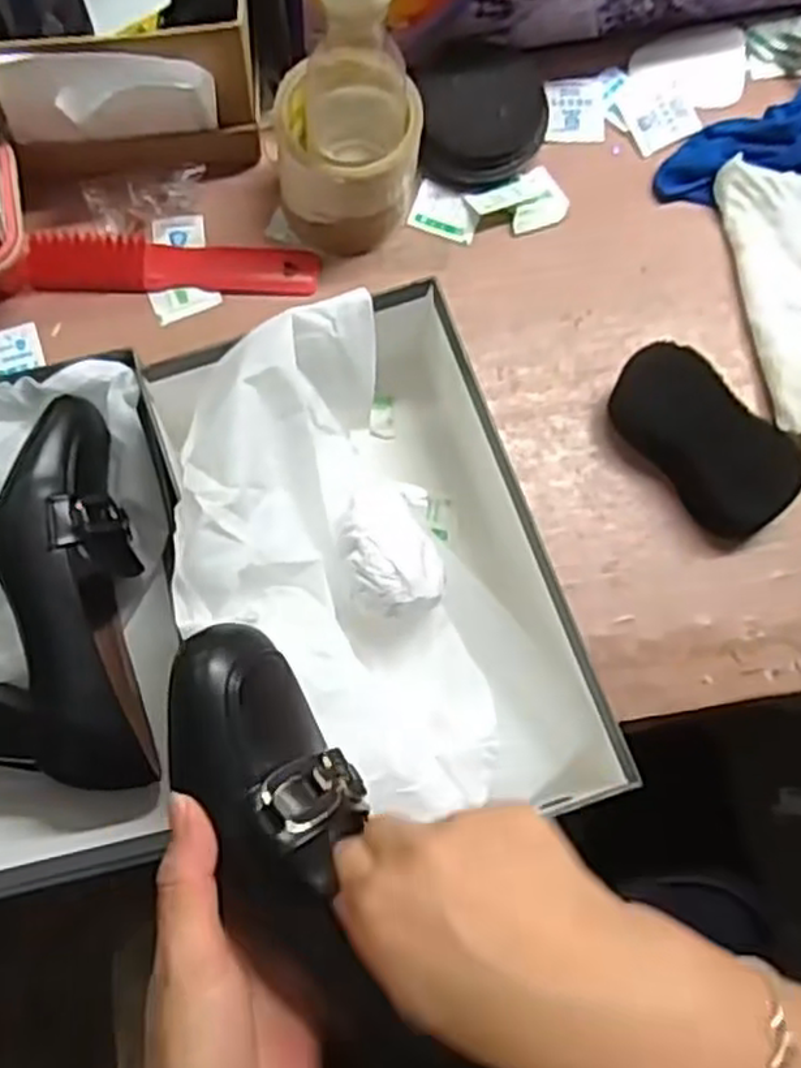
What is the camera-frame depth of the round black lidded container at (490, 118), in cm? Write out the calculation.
Edge pixels: (478, 44), (478, 191)
True span across the line of sight ≈ 10.0 cm
Apparent span = 191 − 44 = 147 px
Focal length ≈ 880 px
Depth = focal length × true span ÷ apparent span = 880 × 10.0 ÷ 147 = 59.9 cm
